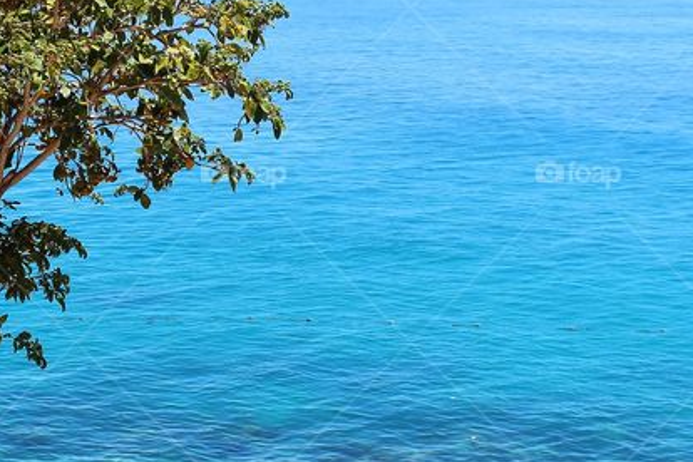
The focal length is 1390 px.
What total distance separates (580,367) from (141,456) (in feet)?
32.3

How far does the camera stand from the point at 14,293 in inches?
280

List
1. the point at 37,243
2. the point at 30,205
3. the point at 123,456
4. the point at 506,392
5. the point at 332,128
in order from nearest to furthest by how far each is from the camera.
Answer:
the point at 37,243 < the point at 123,456 < the point at 506,392 < the point at 30,205 < the point at 332,128

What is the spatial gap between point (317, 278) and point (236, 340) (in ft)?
23.9

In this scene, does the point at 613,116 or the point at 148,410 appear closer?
the point at 148,410

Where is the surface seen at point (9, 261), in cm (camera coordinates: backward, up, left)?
(-700, -16, 172)

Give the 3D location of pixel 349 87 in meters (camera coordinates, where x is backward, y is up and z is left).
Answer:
(-72.25, 7.41, -0.11)

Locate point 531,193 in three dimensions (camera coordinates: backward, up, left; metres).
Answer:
(-46.20, 1.24, -5.99)

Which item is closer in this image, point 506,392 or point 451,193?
point 506,392

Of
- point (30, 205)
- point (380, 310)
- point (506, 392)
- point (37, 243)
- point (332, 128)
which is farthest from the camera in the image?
point (332, 128)

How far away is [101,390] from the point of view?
24.2 m

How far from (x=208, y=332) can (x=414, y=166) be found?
2273 cm

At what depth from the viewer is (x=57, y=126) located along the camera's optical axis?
6.56m

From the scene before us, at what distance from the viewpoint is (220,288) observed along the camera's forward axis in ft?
109

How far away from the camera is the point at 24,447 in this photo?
68.4ft

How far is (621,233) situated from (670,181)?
7321 mm

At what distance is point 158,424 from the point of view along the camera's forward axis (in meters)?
22.2

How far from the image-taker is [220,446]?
69.1ft

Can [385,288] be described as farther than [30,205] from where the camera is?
No

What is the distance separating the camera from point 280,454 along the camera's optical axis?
20.7 meters

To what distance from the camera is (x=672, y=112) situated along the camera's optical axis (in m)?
60.5

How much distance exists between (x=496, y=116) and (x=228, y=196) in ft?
58.7

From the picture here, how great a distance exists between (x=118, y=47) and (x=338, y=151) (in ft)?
153
